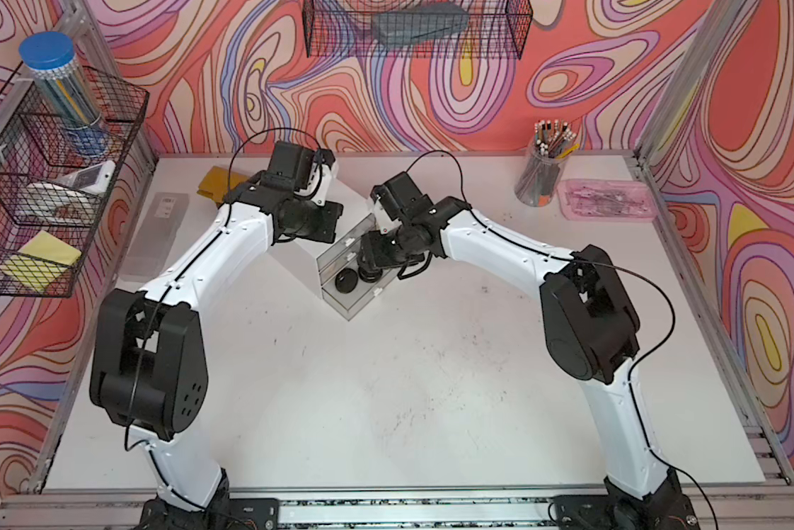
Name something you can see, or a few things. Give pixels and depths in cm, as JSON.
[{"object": "clear plastic box", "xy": [168, 210], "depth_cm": 109.0}, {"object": "white item in left basket", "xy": [95, 179], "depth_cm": 74.1}, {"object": "mesh pen holder cup", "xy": [539, 178], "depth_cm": 108.4}, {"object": "blue lid pencil jar", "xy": [52, 58], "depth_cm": 71.1}, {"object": "yellow sticky notes", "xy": [43, 259], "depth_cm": 63.9}, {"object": "pink transparent pencil case", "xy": [580, 200], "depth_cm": 113.3}]
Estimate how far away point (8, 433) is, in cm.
78.5
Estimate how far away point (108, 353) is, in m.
0.481
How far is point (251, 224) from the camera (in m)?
0.605
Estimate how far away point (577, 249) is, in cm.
59.3
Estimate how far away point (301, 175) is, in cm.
73.5
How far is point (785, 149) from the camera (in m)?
0.843
